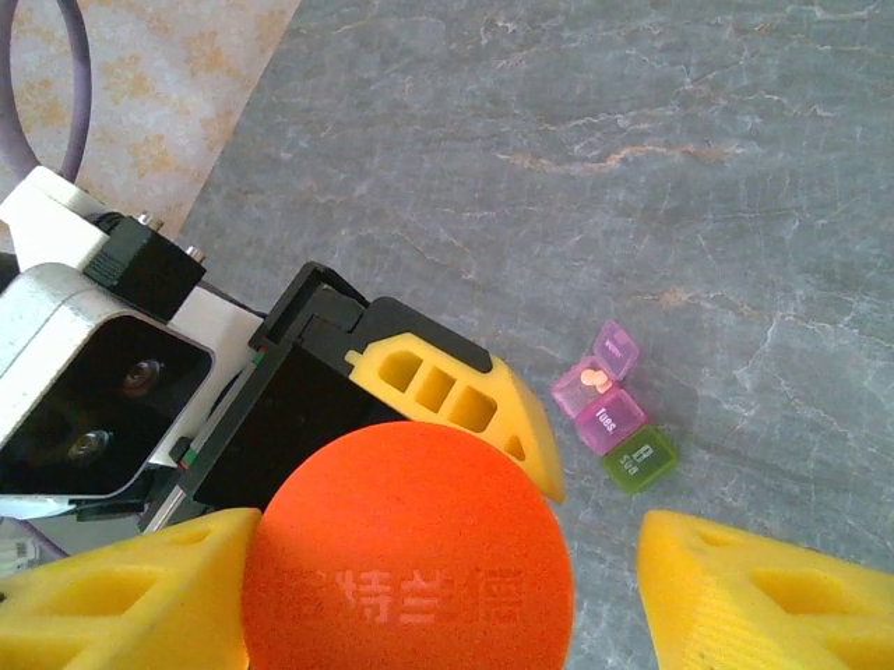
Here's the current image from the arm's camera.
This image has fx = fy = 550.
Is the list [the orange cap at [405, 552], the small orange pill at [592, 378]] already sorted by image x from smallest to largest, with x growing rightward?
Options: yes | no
yes
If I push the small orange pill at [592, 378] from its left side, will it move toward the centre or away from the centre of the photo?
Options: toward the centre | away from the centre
away from the centre
